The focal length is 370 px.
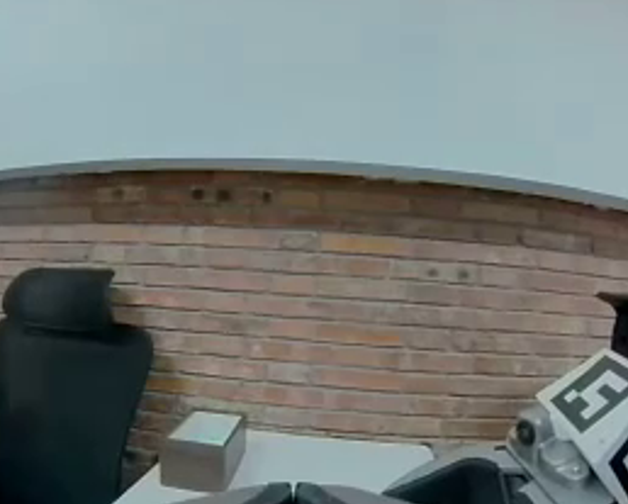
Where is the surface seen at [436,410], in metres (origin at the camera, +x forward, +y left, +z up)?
(0.911, -0.337, -0.420)

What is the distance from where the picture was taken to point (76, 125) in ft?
2.912

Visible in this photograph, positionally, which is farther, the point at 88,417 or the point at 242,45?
the point at 242,45

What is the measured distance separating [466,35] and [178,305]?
106.0 centimetres

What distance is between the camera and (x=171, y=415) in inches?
36.03

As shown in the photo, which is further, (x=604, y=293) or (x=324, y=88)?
(x=324, y=88)

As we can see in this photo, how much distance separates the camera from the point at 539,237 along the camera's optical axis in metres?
0.965

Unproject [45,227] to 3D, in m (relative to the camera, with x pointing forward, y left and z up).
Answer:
(0.993, 0.838, 0.097)

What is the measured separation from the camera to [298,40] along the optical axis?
89.6 centimetres

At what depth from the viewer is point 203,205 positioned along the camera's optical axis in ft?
3.238

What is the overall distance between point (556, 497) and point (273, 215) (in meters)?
0.882

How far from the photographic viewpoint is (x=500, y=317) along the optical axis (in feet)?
3.083

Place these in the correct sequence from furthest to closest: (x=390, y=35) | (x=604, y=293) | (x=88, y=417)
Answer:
(x=390, y=35), (x=88, y=417), (x=604, y=293)

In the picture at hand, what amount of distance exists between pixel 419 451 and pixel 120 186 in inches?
43.45

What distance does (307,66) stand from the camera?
88.7cm

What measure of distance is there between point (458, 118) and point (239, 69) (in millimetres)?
554

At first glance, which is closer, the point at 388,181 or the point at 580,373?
the point at 580,373

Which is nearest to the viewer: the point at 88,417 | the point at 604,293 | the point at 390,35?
the point at 604,293

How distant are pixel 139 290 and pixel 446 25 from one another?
110.2cm

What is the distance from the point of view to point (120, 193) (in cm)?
99.8

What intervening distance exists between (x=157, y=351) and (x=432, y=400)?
2.521ft

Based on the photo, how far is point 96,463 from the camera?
2.381 ft

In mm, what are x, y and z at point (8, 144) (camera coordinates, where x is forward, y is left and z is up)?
(890, 899, 349)
